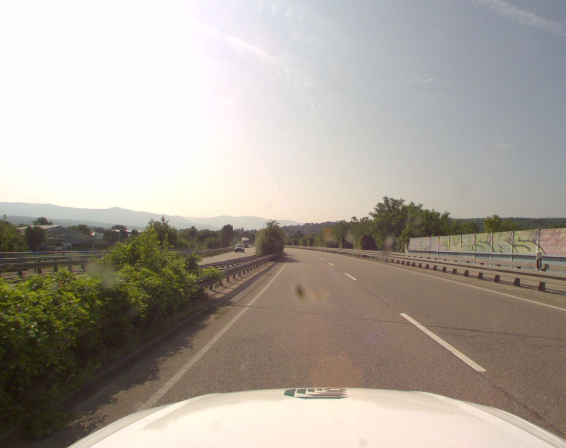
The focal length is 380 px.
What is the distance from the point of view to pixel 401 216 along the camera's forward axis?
42.2 m

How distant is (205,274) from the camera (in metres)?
10.7

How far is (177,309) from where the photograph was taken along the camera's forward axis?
7.37m

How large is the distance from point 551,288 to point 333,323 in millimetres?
8222

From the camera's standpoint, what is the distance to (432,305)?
8919 mm

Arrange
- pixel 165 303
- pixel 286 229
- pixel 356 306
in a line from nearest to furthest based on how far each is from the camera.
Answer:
pixel 165 303 < pixel 356 306 < pixel 286 229

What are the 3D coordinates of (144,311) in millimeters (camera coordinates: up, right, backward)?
(-1409, -2217, -6270)

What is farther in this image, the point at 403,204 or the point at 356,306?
the point at 403,204

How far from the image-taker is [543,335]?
5786 millimetres

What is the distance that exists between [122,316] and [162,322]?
60.5 inches

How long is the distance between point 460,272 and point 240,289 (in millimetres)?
10967

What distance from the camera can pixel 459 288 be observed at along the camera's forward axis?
12145 millimetres

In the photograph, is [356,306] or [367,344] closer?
[367,344]

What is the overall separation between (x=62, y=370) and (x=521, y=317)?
7.74m

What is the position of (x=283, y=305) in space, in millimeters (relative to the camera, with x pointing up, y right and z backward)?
(-2087, 55, -9805)

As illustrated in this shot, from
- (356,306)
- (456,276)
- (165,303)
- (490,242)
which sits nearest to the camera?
(165,303)

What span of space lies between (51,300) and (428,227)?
34434 mm

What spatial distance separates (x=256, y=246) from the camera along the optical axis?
37030 mm

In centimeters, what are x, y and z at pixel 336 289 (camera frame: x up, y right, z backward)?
(-220, 186, -1272)

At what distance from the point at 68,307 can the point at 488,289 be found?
38.2 ft

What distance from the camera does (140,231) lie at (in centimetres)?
931

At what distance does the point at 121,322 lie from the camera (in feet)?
19.5

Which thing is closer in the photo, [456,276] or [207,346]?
[207,346]
